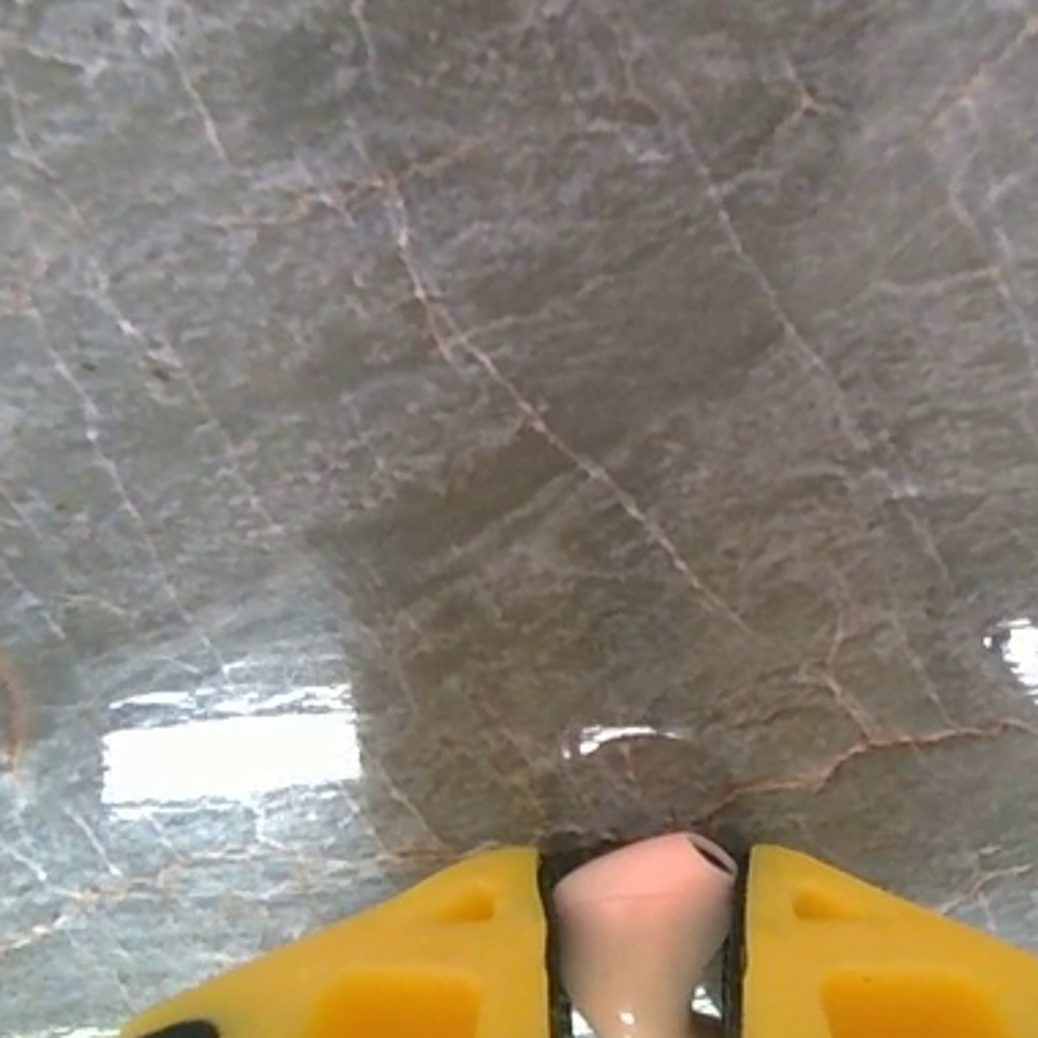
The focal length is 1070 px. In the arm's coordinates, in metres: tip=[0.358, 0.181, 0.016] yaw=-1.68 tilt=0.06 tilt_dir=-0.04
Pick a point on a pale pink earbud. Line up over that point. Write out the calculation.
Pale pink earbud: pixel (647, 914)
Where the gripper would land: (658, 903)
Offset right in the picture ≈ 0.000 m
Offset up in the picture ≈ 0.004 m
Picture right, in the arm's axes = (cos(yaw), sin(yaw)) = (cos(-1.68), sin(-1.68)) = (-0.109, -0.994)
Picture up, in the arm's axes = (-sin(yaw), cos(yaw)) = (0.994, -0.109)
Move = offset right × picture right + offset up × picture up = 0.000 × (-0.109, -0.994) + 0.004 × (0.994, -0.109) = (0.004, 0.000) m
Target = tip + move = (0.358, 0.181) + (0.004, 0.000) = (0.362, 0.181) m
Distance to move = √(0.004² + 0.000²) = 0.004 m
Lined up before the move (within 0.02 m)? 0.004 < 0.02, so yes
